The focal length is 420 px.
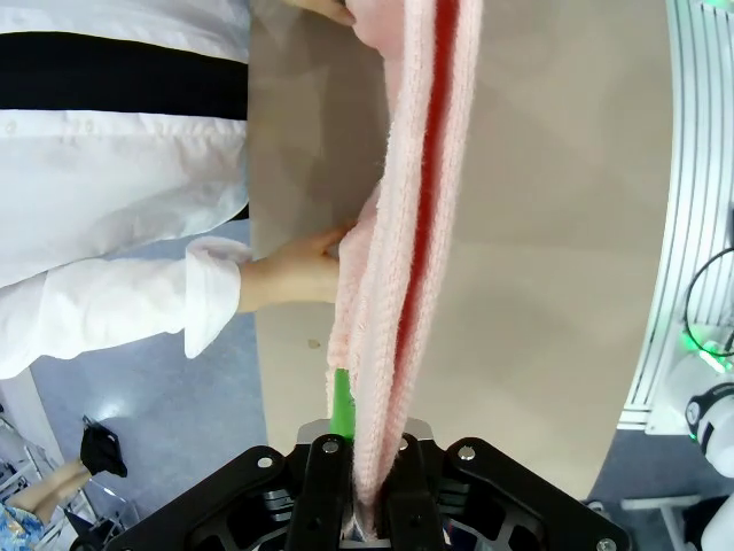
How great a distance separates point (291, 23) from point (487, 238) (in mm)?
409

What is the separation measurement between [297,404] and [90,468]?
2530 mm

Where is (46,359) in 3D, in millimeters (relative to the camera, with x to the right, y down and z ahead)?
(-2328, 567, 2370)

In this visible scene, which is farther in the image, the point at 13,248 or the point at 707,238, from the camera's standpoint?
the point at 707,238

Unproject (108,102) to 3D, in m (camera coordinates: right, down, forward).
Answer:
(-0.266, -0.185, 0.345)

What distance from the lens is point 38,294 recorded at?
0.35m

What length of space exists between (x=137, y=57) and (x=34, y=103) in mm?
133

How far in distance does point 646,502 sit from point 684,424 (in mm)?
1453

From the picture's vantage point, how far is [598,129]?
1.474 feet

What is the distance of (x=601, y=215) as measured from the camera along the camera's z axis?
1.570ft

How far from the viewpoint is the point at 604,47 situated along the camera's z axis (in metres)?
0.41

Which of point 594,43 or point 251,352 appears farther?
point 251,352

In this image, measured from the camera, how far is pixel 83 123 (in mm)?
326

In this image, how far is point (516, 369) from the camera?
0.57 m

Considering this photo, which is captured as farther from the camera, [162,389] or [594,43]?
[162,389]

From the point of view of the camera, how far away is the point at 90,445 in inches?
87.34

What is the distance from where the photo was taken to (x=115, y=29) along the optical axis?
12.58 inches
